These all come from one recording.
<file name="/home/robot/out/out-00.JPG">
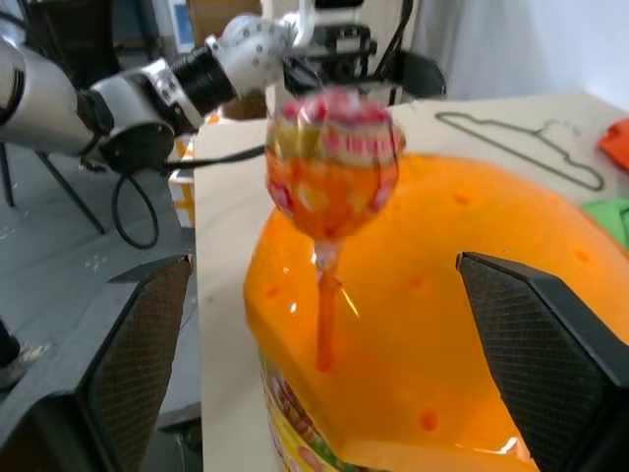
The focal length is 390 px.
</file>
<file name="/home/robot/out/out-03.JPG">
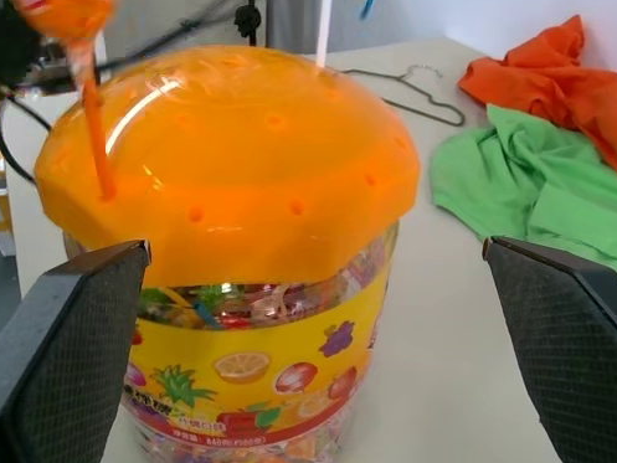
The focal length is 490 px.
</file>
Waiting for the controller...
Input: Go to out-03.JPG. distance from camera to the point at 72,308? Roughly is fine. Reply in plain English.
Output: 68 millimeters or so.
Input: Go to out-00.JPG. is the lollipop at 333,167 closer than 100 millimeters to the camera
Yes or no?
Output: Yes
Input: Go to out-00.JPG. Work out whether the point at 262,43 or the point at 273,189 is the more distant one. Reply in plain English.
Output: I'd go with the point at 262,43.
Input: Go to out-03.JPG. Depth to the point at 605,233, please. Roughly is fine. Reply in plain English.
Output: It's 454 millimeters away.
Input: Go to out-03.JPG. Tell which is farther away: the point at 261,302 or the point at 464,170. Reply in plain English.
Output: The point at 464,170 is further.
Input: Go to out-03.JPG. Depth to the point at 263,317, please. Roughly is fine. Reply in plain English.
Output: Depth: 173 millimeters.
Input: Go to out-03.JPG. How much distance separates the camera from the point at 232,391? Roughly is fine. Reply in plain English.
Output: The point at 232,391 sits about 193 millimeters away.
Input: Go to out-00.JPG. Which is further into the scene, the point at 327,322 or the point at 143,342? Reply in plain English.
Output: The point at 327,322 is the farther one.
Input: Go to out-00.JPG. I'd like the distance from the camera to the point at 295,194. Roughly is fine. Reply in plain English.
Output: It's 86 millimeters away.
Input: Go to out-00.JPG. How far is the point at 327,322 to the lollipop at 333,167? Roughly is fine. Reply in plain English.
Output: Approximately 48 millimeters.
